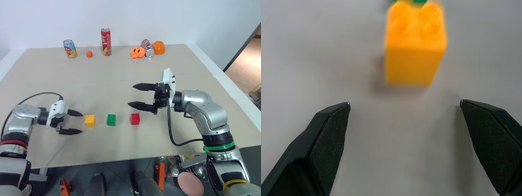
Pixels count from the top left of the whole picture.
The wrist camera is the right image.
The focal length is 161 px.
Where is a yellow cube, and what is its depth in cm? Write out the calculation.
Location: (415, 43)
Edge pixels: (385, 43), (447, 43)
Apparent span = 447 - 385 = 62 px
True span ~ 3.4 cm
Depth = focal length * true span / apparent span = 161 * 3.4 / 62 = 8.8 cm
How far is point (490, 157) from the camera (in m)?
0.072
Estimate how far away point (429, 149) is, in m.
0.097
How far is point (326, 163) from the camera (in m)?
0.065
